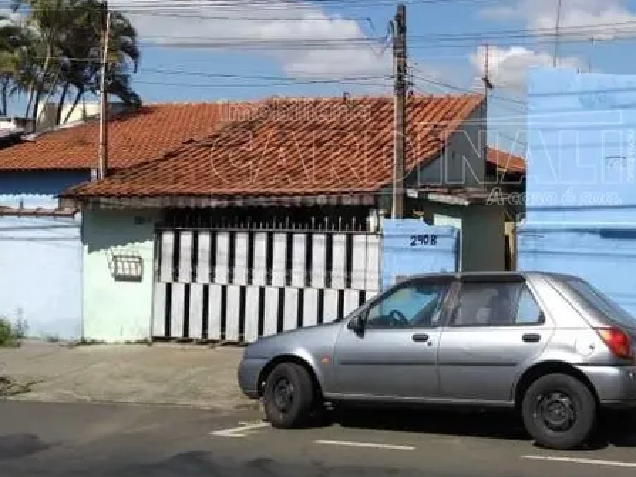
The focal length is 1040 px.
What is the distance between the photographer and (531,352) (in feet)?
28.9

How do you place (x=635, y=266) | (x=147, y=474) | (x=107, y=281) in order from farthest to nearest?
(x=107, y=281) → (x=635, y=266) → (x=147, y=474)

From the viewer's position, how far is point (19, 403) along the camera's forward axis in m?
12.6

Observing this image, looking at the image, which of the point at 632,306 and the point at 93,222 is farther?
the point at 93,222

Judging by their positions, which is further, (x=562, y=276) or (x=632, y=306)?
(x=632, y=306)

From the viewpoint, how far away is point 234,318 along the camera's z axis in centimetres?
1569

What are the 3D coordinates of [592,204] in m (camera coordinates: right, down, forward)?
(3.62, -0.44, 13.43)

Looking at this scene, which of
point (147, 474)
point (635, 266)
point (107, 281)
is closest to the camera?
point (147, 474)

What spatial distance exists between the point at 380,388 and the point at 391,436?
46 centimetres

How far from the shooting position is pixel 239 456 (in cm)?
881

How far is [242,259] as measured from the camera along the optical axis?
15.6 metres

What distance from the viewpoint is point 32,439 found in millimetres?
10007

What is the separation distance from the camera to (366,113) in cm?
1912

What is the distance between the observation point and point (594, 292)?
928 cm

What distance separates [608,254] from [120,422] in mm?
6292

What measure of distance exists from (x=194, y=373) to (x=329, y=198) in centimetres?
302

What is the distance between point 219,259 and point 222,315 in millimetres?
822

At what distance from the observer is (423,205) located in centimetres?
1532

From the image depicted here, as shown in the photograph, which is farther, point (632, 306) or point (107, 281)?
point (107, 281)

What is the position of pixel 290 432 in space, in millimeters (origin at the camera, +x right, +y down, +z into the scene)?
(-237, 1787, 9882)

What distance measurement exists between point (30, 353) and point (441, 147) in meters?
7.10

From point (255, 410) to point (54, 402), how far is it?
2.67 meters

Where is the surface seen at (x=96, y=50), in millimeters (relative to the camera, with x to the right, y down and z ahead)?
(-6240, -5318, 29689)
